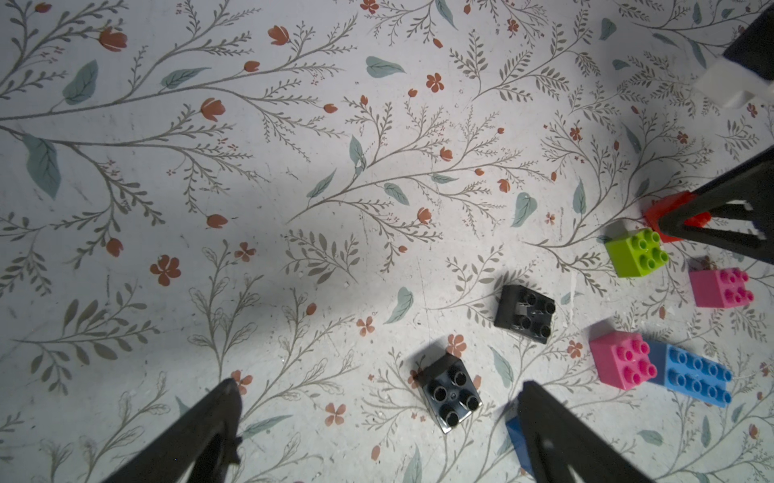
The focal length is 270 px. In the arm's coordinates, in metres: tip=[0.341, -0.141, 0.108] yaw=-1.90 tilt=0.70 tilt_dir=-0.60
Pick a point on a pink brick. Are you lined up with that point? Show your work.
Pink brick: at (619, 349)
Spot straight below the gripper: (357, 350)
Offset right in the image ≈ 0.200 m
Offset up in the image ≈ -0.006 m
Image right, in the arm's axes = (cos(yaw), sin(yaw)) = (cos(-1.90), sin(-1.90)) = (-0.323, -0.946)
Image up, in the arm's axes = (-sin(yaw), cos(yaw)) = (0.946, -0.323)
Move = offset right × image right + offset up × image up = 0.200 × (-0.323, -0.946) + (-0.006) × (0.946, -0.323) = (-0.070, -0.187) m
New position = tip + move = (0.341, -0.141) + (-0.070, -0.187) = (0.271, -0.328) m
Length of the move = √((-0.070)² + (-0.187)²) = 0.200 m
Lined up (within 0.02 m)? 0.200 ≥ 0.02, so no
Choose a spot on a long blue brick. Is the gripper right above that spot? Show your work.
Long blue brick: at (689, 374)
Spot straight below the gripper: (357, 350)
Offset right in the image ≈ 0.268 m
Offset up in the image ≈ -0.027 m
Image right, in the arm's axes = (cos(yaw), sin(yaw)) = (cos(-1.90), sin(-1.90)) = (-0.323, -0.946)
Image up, in the arm's axes = (-sin(yaw), cos(yaw)) = (0.946, -0.323)
Move = offset right × image right + offset up × image up = 0.268 × (-0.323, -0.946) + (-0.027) × (0.946, -0.323) = (-0.112, -0.245) m
New position = tip + move = (0.341, -0.141) + (-0.112, -0.245) = (0.229, -0.386) m
Length of the move = √((-0.112)² + (-0.245)²) = 0.269 m
Lined up (within 0.02 m)? 0.269 ≥ 0.02, so no
